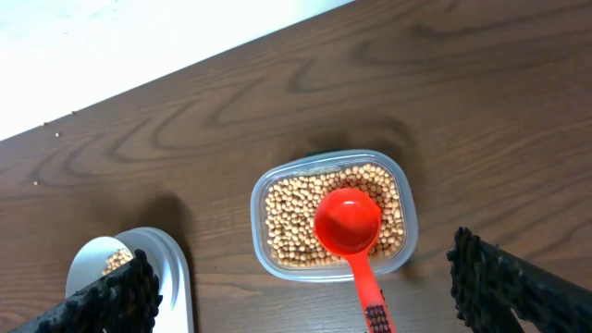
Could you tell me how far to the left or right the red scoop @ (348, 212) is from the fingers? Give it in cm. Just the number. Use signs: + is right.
5.4
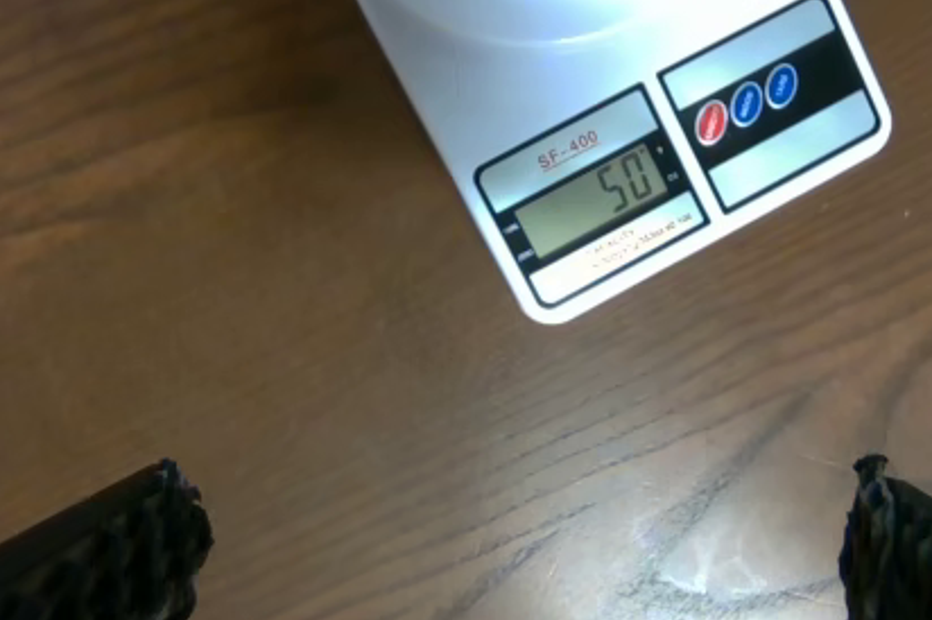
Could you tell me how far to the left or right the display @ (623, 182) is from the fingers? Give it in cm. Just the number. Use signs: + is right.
3.3
